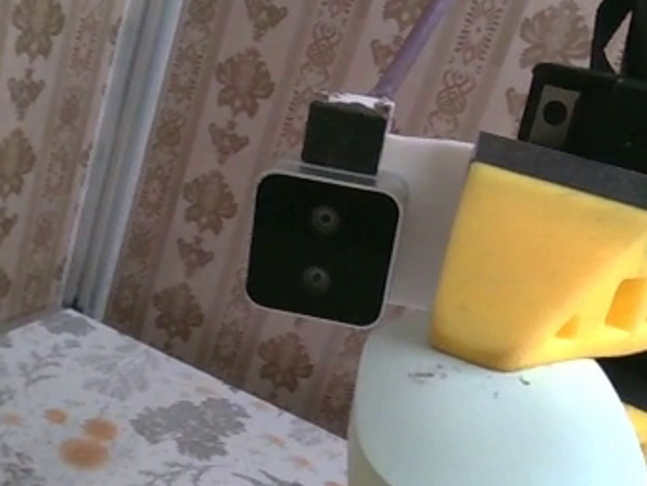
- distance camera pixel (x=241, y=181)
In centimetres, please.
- approximately 81.0cm
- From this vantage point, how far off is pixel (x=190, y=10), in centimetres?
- approximately 80.0cm
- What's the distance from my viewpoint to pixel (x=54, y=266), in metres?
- approximately 0.835m
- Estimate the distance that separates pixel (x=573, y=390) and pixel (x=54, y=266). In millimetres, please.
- approximately 804mm
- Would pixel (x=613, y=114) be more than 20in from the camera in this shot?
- no
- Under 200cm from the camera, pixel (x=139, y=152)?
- yes
